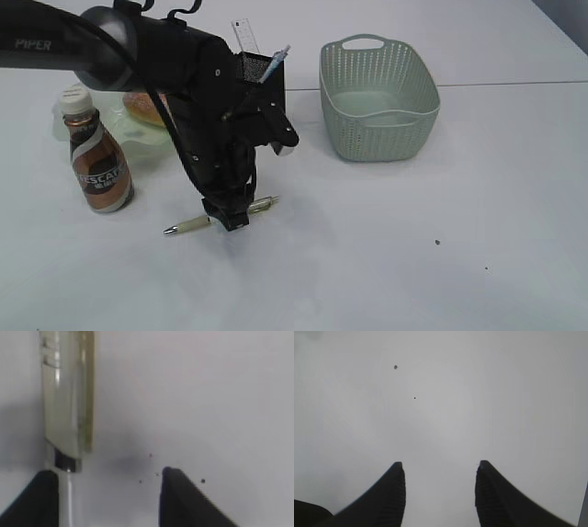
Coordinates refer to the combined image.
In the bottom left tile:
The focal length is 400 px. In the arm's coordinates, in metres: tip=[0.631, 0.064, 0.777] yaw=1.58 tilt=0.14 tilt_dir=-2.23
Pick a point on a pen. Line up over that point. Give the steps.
Pen: pixel (67, 415)
Where the gripper would land: (112, 479)
Error right in the image ≈ -0.013 m
Error up in the image ≈ 0.024 m
Image right, in the arm's axes = (cos(yaw), sin(yaw)) = (cos(1.58), sin(1.58)) = (-0.009, 1.000)
Image up, in the arm's axes = (-sin(yaw), cos(yaw)) = (-1.000, -0.009)
Move = error right × image right + error up × image up = -0.013 × (-0.009, 1.000) + 0.024 × (-1.000, -0.009) = (-0.024, -0.013) m
Target = tip + move = (0.631, 0.064) + (-0.024, -0.013) = (0.607, 0.051) m
Length of the move = √((-0.024)² + (-0.013)²) = 0.027 m
Lined up before moving (within 0.02 m)? 0.027 ≥ 0.02, so no
